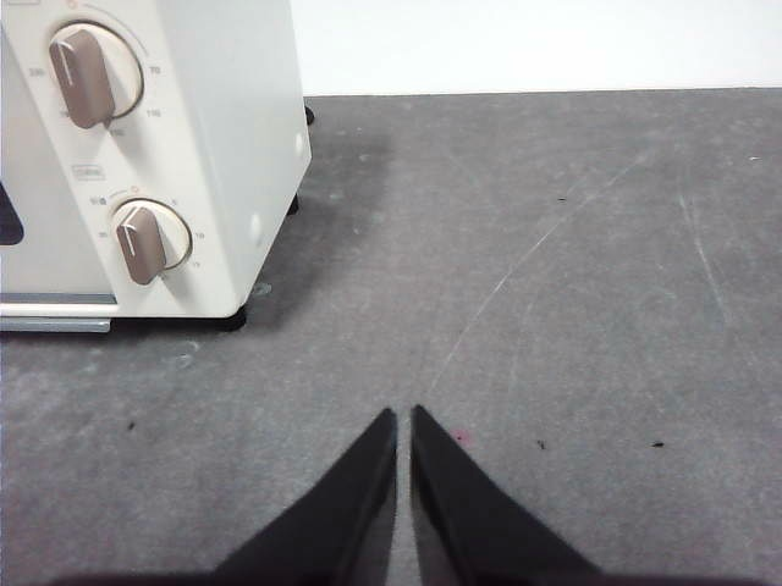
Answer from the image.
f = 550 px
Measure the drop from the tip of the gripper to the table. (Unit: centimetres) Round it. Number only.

11

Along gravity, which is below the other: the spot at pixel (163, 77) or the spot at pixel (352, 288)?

spot at pixel (352, 288)

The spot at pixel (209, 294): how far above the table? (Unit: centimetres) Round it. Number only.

4

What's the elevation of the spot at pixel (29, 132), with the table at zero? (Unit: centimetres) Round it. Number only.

13

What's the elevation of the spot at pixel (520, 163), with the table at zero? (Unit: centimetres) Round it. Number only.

0

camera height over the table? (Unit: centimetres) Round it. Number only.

21

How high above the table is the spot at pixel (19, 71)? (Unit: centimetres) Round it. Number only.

15

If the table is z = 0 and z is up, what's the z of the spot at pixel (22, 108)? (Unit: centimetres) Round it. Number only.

14

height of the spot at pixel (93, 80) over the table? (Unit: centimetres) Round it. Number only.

15

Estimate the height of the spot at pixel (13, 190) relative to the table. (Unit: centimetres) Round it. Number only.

10

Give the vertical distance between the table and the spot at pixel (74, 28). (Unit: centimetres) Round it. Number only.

17

